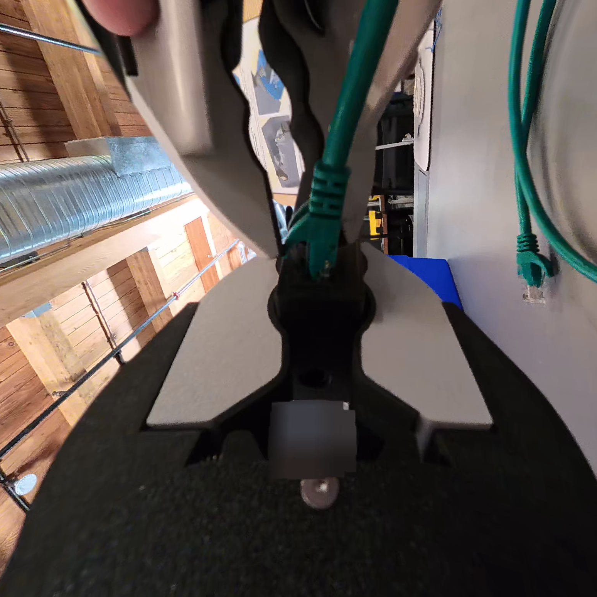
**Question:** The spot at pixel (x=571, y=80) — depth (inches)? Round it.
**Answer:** approx. 5 inches

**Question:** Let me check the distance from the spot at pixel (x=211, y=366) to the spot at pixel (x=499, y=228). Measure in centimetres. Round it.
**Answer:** approx. 24 centimetres

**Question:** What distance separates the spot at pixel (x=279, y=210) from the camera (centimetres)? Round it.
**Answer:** approx. 310 centimetres

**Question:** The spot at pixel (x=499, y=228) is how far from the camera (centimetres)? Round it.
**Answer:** approx. 22 centimetres

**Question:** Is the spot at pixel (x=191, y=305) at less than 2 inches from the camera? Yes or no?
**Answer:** no

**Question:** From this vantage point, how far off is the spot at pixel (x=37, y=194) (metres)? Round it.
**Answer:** approx. 1.83 metres

